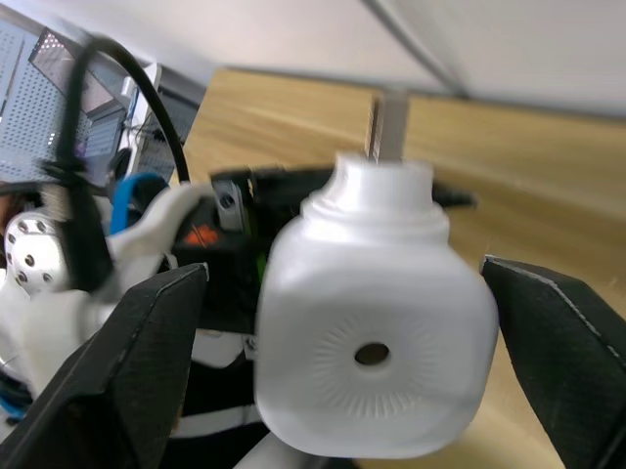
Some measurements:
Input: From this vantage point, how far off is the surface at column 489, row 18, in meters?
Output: 0.205 meters.
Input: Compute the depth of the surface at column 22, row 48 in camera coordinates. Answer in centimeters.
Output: 113.0 centimeters.
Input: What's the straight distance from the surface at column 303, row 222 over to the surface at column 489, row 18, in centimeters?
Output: 19.0 centimeters.
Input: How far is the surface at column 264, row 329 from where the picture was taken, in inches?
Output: 3.4 inches.
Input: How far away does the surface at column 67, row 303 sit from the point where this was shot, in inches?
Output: 4.6 inches.
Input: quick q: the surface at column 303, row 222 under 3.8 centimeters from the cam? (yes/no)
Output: No.
